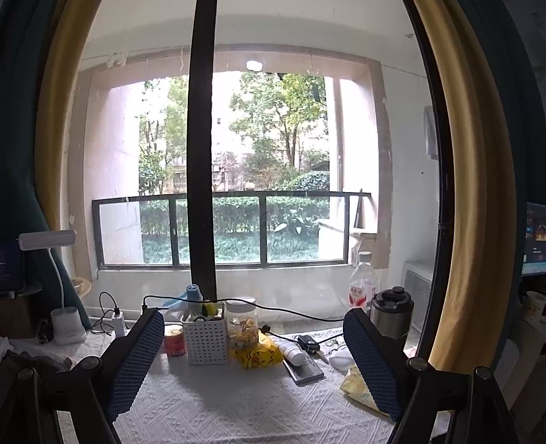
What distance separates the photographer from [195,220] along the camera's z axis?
0.629 metres

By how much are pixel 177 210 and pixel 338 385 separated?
0.597 meters

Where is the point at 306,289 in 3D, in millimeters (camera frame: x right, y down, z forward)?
(100, 197, 735)

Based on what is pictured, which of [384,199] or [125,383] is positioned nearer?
[125,383]

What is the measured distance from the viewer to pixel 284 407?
35.7 cm

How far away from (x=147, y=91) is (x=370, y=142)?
2.316ft

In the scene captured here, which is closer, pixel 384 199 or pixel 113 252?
pixel 113 252

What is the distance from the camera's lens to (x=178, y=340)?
0.517 meters

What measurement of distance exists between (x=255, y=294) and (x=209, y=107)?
0.534m

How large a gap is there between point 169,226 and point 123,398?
2.253 ft

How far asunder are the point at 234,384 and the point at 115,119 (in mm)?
789

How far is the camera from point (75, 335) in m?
0.499

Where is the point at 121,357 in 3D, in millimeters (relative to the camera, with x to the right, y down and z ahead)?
(-45, 41, 60)

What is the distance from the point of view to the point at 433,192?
0.783 metres

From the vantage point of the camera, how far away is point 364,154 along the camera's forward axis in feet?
2.435

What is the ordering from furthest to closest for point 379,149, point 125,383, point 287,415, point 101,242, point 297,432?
point 379,149 > point 101,242 > point 287,415 > point 297,432 > point 125,383

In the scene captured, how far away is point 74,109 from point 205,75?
450 mm

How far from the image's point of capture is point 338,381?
0.415 metres

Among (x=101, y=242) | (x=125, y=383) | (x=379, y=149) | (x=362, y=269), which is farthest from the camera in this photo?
(x=379, y=149)

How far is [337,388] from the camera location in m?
0.396

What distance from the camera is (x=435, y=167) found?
0.779 metres

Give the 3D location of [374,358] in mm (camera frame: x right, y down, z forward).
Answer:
(35, 44, 72)

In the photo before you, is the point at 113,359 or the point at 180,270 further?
the point at 180,270
